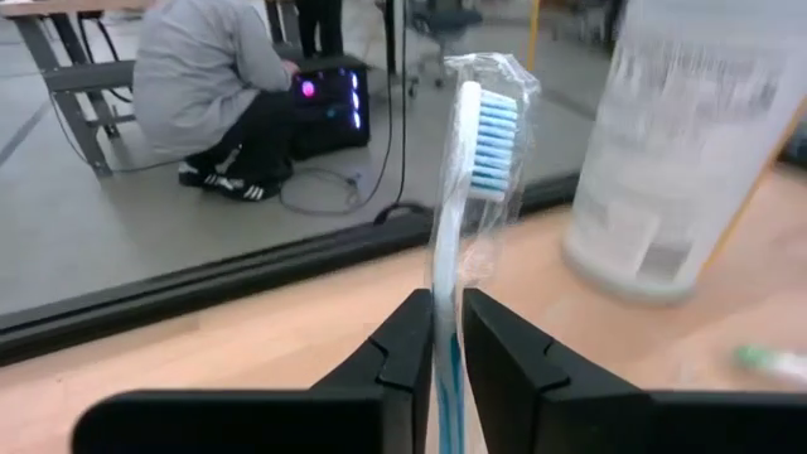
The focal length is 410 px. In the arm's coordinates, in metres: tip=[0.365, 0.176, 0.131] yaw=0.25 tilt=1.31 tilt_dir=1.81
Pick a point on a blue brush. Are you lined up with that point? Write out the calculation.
Blue brush: pixel (481, 150)
Spot straight below the gripper: (444, 302)
Error right in the image: about 0.010 m
Error up in the image: about 0.030 m
Image right, in the arm's axes = (cos(yaw), sin(yaw)) = (cos(0.25), sin(0.25)) = (0.969, 0.247)
Image up, in the arm's axes = (-sin(yaw), cos(yaw)) = (-0.247, 0.969)
Move = error right * image right + error up * image up = 0.010 * (0.969, 0.247) + 0.030 * (-0.247, 0.969) = (0.002, 0.032) m
Target = tip + move = (0.365, 0.176) + (0.002, 0.032) = (0.367, 0.208) m
Distance to move = sqrt(0.002^2 + 0.032^2) = 0.032 m
Lined up (within 0.02 m)? 0.032 >= 0.02, so no
